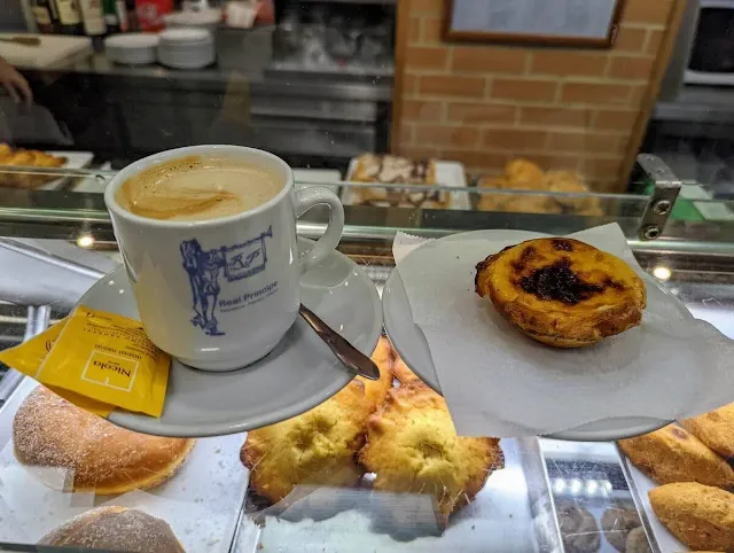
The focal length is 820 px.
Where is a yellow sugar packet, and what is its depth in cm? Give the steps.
Position in the image: (108, 361)
Endpoints: (56, 341), (166, 386)
Size in the image = √((166 - 56)² + (386 - 341)²) = 119 px
Actual size ≈ 5.4 cm
Distance = focal length · actual size / size in the image = 820 · 5.4 / 119 = 37.2 cm
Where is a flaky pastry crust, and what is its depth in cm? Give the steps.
Position in the image: (562, 291)
Endpoints: (477, 275), (645, 305)
Size in the image = √((645 - 477)² + (305 - 275)²) = 171 px
Actual size ≈ 8.2 cm
Distance = focal length · actual size / size in the image = 820 · 8.2 / 171 = 39.3 cm
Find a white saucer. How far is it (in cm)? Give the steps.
Position in the image: (426, 365)
Endpoints: (382, 301), (669, 422)
Size in the image = √((669 - 382)² + (422 - 301)²) = 311 px
Actual size ≈ 15.1 cm
Distance = focal length · actual size / size in the image = 820 · 15.1 / 311 = 39.8 cm
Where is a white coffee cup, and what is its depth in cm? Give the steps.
Position in the image: (208, 267)
Endpoints: (143, 320), (332, 192)
Size in the image = √((332 - 143)² + (320 - 192)²) = 228 px
Actual size ≈ 10.2 cm
Distance = focal length · actual size / size in the image = 820 · 10.2 / 228 = 36.7 cm
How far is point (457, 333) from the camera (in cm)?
40.5
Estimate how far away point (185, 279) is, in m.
0.356
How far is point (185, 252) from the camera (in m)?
0.349
